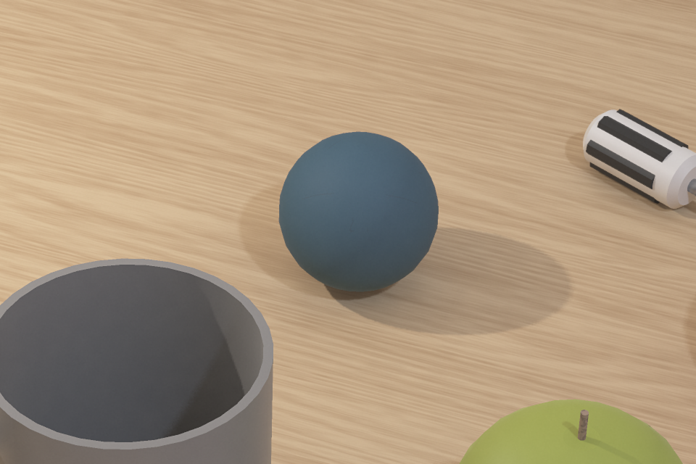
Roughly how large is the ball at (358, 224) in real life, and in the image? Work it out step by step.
Real span: about 5.7 cm
Endpoints: (358, 132), (358, 291)
Span in the image = 291 - 132 = 159 px
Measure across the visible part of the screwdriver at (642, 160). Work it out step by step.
Real span: about 2.5 cm
Endpoints: (628, 187), (659, 130)
Span in the image = sqrt((659 - 628)^2 + (187 - 130)^2) = 65 px
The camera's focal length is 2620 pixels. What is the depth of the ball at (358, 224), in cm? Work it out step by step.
Distance = focal length * real span / span in the image = 2620 * 5.7 / 159 = 93.9 cm
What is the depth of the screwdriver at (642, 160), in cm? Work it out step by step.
Distance = focal length * real span / span in the image = 2620 * 2.5 / 65 = 100.8 cm
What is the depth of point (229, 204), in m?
1.001
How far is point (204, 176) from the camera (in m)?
1.015
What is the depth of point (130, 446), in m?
0.740
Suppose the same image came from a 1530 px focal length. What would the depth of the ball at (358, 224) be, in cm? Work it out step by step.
Distance = focal length * real span / span in the image = 1530 * 5.7 / 159 = 54.8 cm
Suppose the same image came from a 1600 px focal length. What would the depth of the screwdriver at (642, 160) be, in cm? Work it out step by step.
Distance = focal length * real span / span in the image = 1600 * 2.5 / 65 = 61.5 cm
